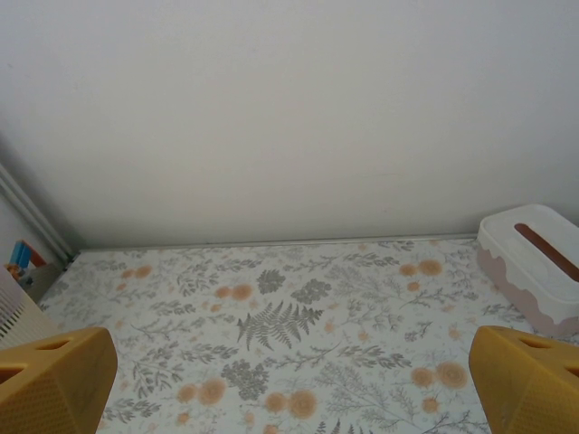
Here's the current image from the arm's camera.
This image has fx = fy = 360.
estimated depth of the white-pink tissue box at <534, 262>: 20.3 inches
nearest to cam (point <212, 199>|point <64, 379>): Point <64, 379>
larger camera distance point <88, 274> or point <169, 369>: Point <88, 274>
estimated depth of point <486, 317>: 21.9 inches
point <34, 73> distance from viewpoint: 26.4 inches
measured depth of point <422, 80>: 22.3 inches
